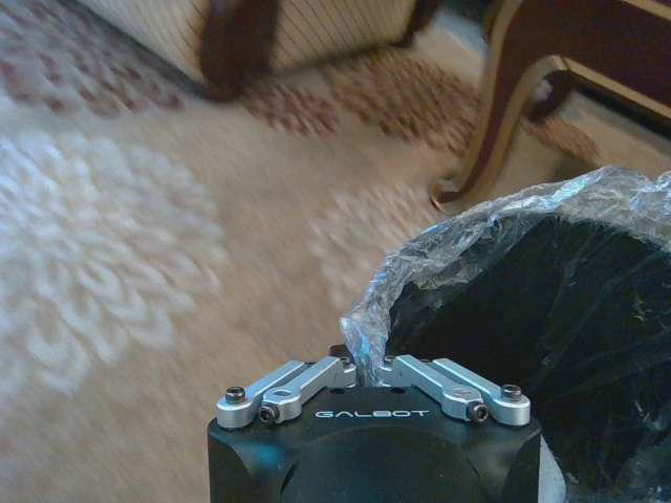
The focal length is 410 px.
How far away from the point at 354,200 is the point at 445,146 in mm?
374

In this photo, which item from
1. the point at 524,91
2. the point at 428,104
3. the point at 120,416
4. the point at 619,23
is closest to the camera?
the point at 120,416

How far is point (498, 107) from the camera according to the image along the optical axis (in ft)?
2.163

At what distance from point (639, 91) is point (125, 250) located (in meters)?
0.718

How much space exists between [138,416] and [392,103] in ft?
3.118

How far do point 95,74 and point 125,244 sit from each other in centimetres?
46.7

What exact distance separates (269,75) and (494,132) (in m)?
0.585

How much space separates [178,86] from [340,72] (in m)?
0.459

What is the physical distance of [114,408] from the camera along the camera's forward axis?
1.358ft

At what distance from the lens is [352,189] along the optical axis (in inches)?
30.76

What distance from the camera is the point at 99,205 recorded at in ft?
1.926

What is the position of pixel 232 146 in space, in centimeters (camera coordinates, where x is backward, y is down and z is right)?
(-77.0, -20.8, -19.6)

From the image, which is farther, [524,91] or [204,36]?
[204,36]

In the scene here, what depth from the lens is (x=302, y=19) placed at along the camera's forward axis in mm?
897

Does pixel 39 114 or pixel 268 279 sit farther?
pixel 39 114

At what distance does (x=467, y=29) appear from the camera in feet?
6.051

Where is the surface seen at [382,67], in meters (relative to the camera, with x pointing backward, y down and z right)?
(-1.247, -0.575, 0.136)

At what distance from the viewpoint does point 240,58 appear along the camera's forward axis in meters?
0.792

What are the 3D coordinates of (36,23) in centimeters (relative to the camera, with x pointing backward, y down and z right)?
(-87.7, -50.0, -64.3)

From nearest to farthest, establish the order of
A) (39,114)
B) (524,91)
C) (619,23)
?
(619,23) < (524,91) < (39,114)

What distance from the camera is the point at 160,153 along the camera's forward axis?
2.296ft

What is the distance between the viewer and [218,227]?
0.621 meters

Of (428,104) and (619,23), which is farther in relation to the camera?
(428,104)
